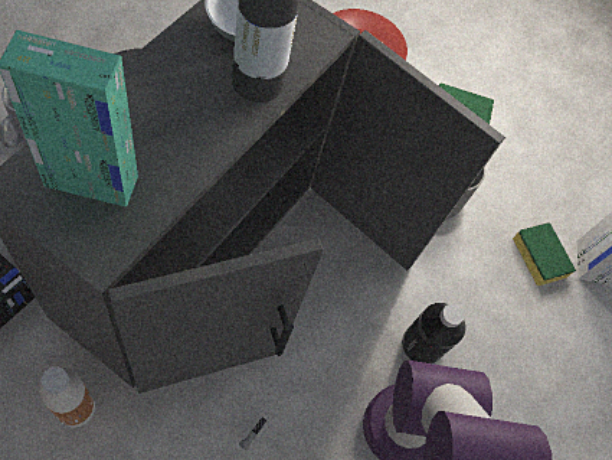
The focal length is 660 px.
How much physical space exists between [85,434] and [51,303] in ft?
0.65

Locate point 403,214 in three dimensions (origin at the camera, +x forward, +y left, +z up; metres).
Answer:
(0.994, -0.146, 0.023)

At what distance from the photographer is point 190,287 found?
646 mm

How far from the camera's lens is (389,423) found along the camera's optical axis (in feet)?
3.00

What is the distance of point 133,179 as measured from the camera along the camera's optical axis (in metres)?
0.66

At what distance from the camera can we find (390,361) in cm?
101.8

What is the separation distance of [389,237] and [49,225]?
57.3 cm

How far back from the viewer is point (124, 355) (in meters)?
0.80

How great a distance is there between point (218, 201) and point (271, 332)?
18.9cm

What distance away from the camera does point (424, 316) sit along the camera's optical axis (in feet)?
3.12

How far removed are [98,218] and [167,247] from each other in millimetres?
196

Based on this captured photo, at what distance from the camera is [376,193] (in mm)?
1009

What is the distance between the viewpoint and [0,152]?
1079mm

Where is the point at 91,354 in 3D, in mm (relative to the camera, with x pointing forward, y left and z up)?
(951, 314, -181)
